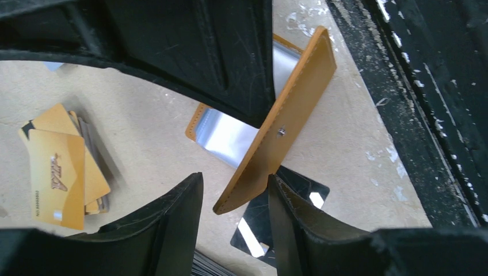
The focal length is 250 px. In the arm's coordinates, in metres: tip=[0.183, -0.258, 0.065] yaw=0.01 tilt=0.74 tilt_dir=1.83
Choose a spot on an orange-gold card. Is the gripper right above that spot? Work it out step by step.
Orange-gold card: at (56, 149)
Spot straight below the gripper: (252, 161)
Gap right in the image ≈ -0.165 m
Gap up in the image ≈ 0.008 m
Image right, in the arm's axes = (cos(yaw), sin(yaw)) = (cos(0.01), sin(0.01)) = (1.000, 0.010)
Image up, in the arm's axes = (-sin(yaw), cos(yaw)) = (-0.010, 1.000)
Move = gap right × image right + gap up × image up = -0.165 × (1.000, 0.010) + 0.008 × (-0.010, 1.000) = (-0.165, 0.006) m
Target = tip + move = (0.183, -0.258) + (-0.165, 0.006) = (0.018, -0.252) m
Length of the move = √((-0.165)² + 0.006²) = 0.165 m
Lined up (within 0.02 m)? 0.165 ≥ 0.02, so no
